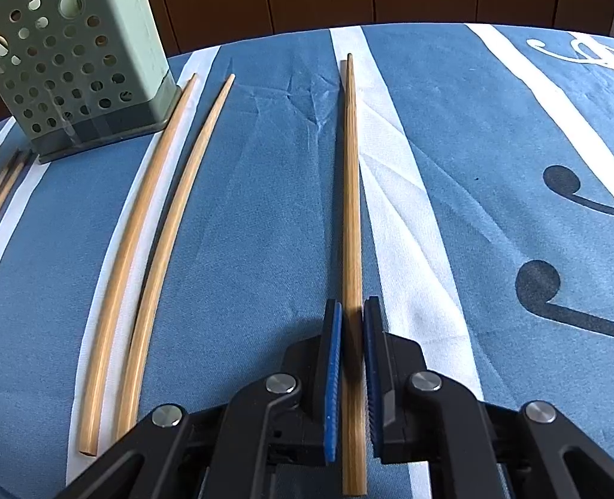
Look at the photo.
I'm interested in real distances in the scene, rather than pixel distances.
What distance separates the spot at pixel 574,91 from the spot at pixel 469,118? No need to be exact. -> approx. 0.11 metres
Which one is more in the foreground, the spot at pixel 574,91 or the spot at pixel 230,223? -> the spot at pixel 230,223
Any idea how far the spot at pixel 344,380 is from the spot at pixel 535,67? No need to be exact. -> approx. 0.28 metres
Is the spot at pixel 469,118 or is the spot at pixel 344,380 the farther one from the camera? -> the spot at pixel 469,118
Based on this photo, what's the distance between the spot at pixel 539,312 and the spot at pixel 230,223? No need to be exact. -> approx. 0.14 metres
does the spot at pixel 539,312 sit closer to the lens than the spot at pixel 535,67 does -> yes
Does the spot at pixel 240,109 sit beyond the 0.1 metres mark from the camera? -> yes
